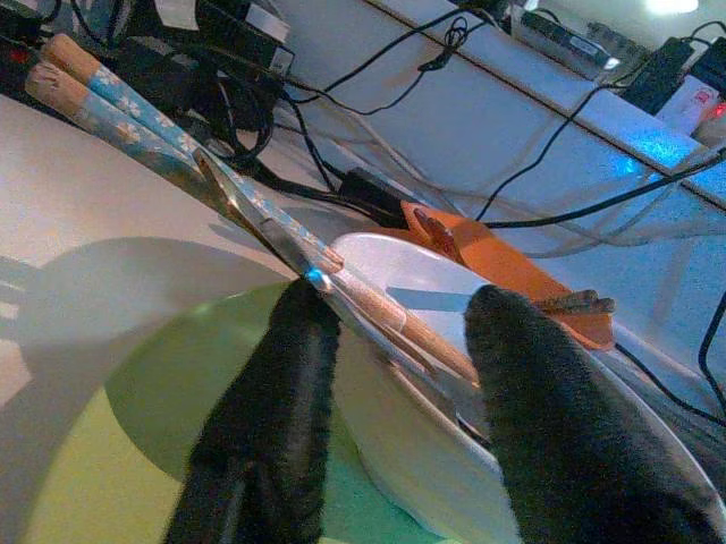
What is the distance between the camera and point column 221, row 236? 30.2 centimeters
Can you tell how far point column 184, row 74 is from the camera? 33.1 centimeters
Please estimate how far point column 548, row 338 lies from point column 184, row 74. 33.9 centimeters
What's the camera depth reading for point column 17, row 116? 30.0 centimeters
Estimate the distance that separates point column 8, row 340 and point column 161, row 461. 7.2 centimeters
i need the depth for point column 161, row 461 13.6 centimeters
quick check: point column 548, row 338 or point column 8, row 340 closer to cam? Point column 548, row 338
